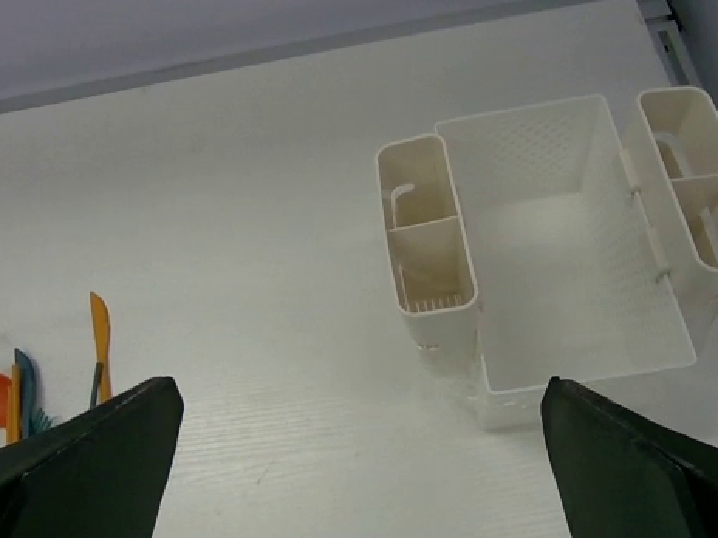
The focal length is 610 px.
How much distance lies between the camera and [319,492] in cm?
42.7

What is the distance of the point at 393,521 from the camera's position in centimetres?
41.1

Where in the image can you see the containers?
(587, 371)

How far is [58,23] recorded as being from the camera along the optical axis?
1.941ft

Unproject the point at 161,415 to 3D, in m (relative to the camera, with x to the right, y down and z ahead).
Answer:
(-0.045, 0.033, 0.136)

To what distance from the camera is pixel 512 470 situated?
0.416 m

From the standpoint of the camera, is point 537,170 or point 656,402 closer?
point 656,402

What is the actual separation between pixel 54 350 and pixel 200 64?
0.319m

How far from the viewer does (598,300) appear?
0.459 metres

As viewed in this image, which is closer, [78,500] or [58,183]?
[78,500]

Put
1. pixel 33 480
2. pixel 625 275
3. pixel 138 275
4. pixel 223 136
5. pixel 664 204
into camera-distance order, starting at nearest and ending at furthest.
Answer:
pixel 33 480, pixel 664 204, pixel 625 275, pixel 138 275, pixel 223 136

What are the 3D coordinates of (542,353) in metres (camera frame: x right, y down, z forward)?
(0.136, 0.063, 0.448)

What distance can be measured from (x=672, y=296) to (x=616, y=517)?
287 mm

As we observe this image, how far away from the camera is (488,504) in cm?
40.8

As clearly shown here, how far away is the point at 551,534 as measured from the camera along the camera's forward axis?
39.5 cm

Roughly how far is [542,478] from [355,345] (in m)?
0.166

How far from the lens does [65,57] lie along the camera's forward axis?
62.6cm

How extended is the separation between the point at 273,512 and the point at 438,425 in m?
0.134
